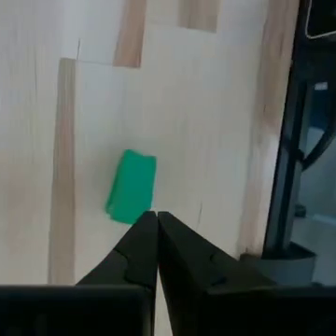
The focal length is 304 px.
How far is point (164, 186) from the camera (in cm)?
18.1
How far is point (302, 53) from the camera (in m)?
0.19
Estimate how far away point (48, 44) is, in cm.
15.2
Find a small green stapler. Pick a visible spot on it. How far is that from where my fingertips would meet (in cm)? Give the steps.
Where the fingertips would meet: pixel (157, 223), depth ~ 11.0 cm
Small green stapler: pixel (132, 187), depth ~ 16.2 cm
Ahead = object depth - fingertip depth = 16.2 - 11.0 = 5.2 cm
Right of the fingertips ~ -0.8 cm
Down from the fingertips ~ -1.0 cm
Straight-line distance = sqrt(ahead**2 + right**2 + down**2) = sqrt(5.2**2 + (-0.8)**2 + (-1.0)**2) = 5.4 cm
